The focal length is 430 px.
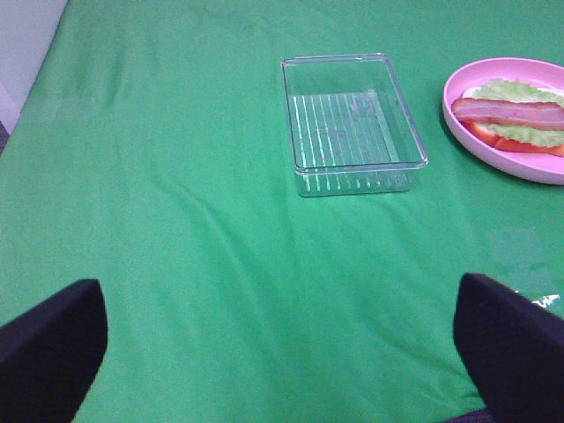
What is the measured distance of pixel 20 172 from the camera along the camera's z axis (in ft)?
1.590

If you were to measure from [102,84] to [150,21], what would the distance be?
0.166 meters

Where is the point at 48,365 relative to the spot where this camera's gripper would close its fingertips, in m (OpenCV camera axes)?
(-0.049, 0.005, -0.028)

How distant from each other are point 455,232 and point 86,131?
1.417 ft

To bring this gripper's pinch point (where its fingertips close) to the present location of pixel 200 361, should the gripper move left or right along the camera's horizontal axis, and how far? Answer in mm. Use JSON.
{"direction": "left", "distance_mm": 64}

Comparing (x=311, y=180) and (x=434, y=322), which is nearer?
(x=434, y=322)

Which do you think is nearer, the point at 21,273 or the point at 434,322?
the point at 434,322

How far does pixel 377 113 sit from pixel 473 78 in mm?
138

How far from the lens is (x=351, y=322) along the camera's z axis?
374mm

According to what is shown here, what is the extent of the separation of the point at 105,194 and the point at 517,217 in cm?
42.9

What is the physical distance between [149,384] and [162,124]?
1.007 feet

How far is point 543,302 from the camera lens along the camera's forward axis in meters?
0.387

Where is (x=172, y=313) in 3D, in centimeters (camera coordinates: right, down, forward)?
(-9.4, 10.5, 37.9)

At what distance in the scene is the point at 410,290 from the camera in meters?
0.394

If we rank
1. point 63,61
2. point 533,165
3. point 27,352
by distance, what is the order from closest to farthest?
point 27,352
point 533,165
point 63,61

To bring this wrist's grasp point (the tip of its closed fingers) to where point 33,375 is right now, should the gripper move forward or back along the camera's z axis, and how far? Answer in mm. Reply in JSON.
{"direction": "back", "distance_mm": 33}

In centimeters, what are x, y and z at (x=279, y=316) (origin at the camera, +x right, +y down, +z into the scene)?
(-0.1, 10.8, 37.7)

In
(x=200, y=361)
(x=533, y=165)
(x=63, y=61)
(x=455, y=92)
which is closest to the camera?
(x=200, y=361)

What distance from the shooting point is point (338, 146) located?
1.675 feet

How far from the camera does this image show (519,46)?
0.647m

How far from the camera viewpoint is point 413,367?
0.350 m

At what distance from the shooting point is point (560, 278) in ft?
1.321

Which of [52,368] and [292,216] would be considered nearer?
[52,368]

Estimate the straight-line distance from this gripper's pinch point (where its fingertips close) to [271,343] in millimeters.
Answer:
259

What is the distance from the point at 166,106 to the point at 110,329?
294 mm

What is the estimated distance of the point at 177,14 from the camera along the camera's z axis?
0.708m

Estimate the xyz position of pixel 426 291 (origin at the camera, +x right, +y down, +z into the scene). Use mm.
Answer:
(132, 89, 393)
